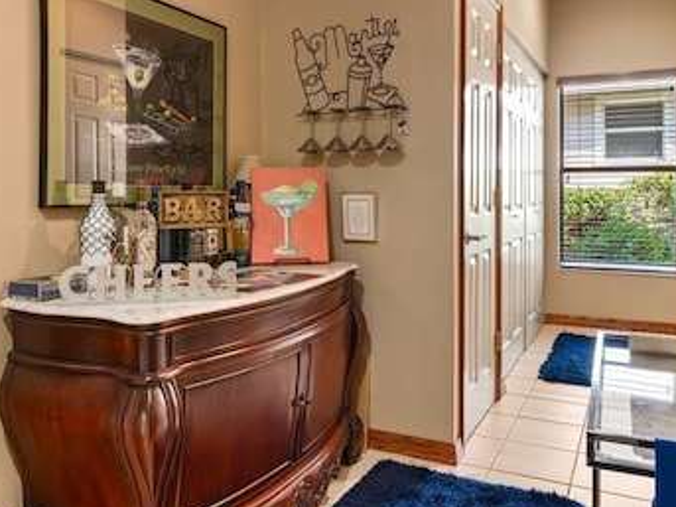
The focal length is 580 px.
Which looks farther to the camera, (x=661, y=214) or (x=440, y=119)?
(x=661, y=214)

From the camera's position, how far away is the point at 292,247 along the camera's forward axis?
2.72m

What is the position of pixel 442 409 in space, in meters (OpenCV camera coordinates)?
(0.48, 0.70, 2.73)

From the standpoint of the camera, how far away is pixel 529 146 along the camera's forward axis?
14.8 feet

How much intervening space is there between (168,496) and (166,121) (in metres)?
1.42

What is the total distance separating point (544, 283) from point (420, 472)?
321 cm

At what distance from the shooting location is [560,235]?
5.32 metres

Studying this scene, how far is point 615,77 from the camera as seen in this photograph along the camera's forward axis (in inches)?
195

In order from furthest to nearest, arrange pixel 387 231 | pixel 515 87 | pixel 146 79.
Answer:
pixel 515 87 > pixel 387 231 > pixel 146 79

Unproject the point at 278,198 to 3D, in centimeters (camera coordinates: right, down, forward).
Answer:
(-28, -27, 271)

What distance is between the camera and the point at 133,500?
5.53 ft

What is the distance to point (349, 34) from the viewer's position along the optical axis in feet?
9.00

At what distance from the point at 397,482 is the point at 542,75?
154 inches

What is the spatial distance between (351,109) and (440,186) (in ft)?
1.89

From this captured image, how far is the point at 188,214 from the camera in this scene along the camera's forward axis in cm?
230

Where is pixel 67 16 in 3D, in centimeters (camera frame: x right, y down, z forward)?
(-93, -82, 194)

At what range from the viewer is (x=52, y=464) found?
5.95 feet

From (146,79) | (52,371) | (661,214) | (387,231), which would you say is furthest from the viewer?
(661,214)

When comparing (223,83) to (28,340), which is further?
(223,83)

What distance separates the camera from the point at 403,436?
2.83 m

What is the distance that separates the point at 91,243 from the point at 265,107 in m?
1.35

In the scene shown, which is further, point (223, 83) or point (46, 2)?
point (223, 83)

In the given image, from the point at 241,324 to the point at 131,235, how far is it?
1.69 ft
